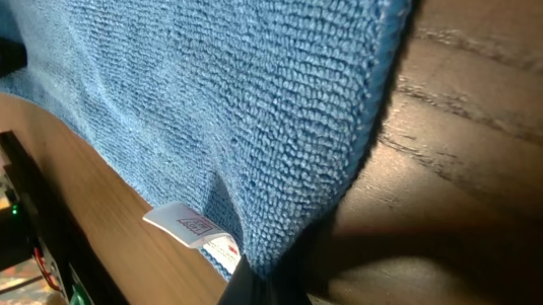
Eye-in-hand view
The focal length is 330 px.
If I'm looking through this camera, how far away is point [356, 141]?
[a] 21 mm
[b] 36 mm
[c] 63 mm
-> [c] 63 mm
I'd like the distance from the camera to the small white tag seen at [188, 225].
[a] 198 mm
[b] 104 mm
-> [b] 104 mm
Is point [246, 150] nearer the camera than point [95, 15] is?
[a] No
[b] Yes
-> [b] Yes
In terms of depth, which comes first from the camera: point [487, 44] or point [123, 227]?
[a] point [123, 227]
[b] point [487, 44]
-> [b] point [487, 44]
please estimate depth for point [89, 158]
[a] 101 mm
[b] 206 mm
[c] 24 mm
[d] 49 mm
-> [b] 206 mm
